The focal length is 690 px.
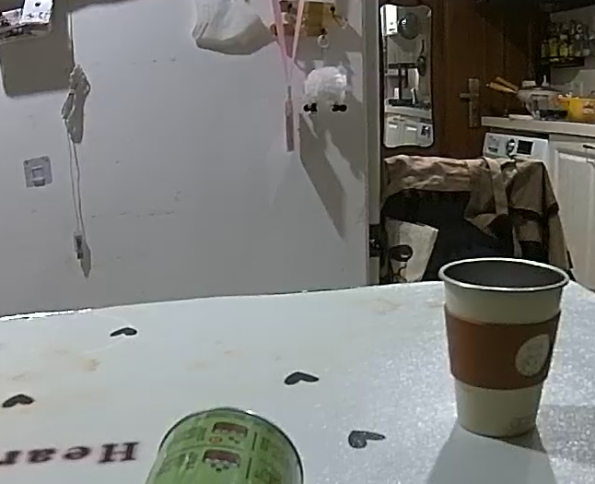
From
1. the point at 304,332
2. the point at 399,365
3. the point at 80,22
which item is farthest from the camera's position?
the point at 80,22

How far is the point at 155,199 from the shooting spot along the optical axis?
1.337m

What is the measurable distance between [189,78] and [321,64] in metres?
0.256

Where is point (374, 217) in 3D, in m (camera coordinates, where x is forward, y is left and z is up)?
(1.436, -0.160, 0.053)

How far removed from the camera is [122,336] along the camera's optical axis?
0.657 meters

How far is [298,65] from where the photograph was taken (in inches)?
51.43

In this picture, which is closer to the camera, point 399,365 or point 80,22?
point 399,365

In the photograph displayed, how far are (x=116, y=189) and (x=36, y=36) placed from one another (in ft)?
1.158

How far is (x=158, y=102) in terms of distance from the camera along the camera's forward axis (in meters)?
1.304

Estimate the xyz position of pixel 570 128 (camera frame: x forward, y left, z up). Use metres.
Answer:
(2.540, -1.058, 0.477)

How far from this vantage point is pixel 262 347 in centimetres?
60.8

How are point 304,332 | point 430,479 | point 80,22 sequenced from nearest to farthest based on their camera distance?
point 430,479, point 304,332, point 80,22

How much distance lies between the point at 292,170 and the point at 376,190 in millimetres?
187

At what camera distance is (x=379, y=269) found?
146.2 centimetres

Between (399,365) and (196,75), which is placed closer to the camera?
(399,365)

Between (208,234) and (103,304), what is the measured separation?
25.6cm

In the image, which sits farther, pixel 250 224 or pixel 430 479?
pixel 250 224

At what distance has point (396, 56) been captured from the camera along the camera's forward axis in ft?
11.310

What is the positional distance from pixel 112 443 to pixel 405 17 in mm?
3312

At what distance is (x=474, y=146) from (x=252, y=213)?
91.64 inches

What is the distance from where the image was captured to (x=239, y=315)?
2.311 ft

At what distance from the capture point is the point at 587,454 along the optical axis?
0.385m

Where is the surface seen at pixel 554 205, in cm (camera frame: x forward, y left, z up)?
(151.7, -58.9, 9.9)
